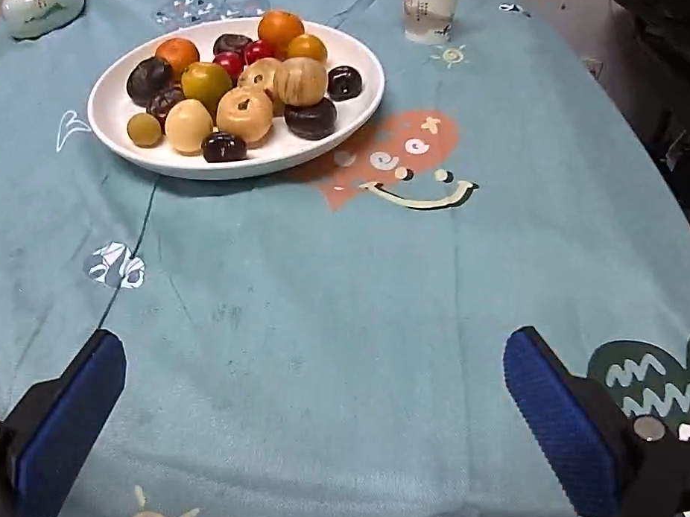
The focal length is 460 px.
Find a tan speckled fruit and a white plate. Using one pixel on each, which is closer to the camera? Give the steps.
Tan speckled fruit: pixel (188, 121), depth ~ 32.6 cm
White plate: pixel (109, 107), depth ~ 36.9 cm
Comparison: 32.6 < 36.9
Closer to the camera: tan speckled fruit
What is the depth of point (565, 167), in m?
0.321
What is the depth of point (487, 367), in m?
0.216
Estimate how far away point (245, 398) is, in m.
0.211
